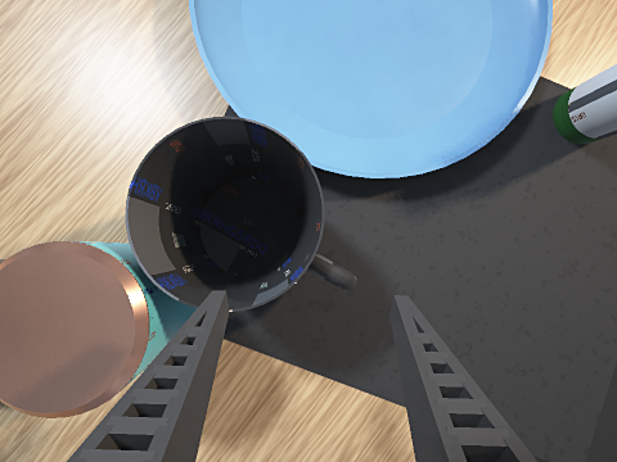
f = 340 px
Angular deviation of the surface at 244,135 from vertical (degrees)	1
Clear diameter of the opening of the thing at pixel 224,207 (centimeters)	8.5
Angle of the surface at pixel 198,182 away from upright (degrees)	4
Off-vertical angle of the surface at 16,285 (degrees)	90
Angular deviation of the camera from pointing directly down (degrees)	5
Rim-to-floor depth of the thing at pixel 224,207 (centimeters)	10.2
